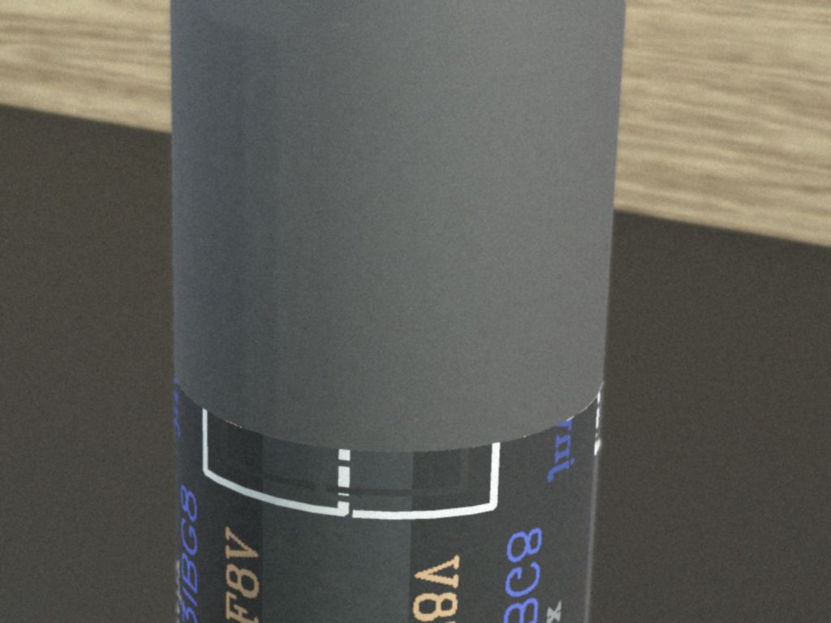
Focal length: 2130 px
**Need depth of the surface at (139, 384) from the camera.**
260.5 centimeters

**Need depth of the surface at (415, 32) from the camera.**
37.0 centimeters

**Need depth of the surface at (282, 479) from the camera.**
40.3 centimeters

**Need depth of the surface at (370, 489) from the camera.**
39.9 centimeters

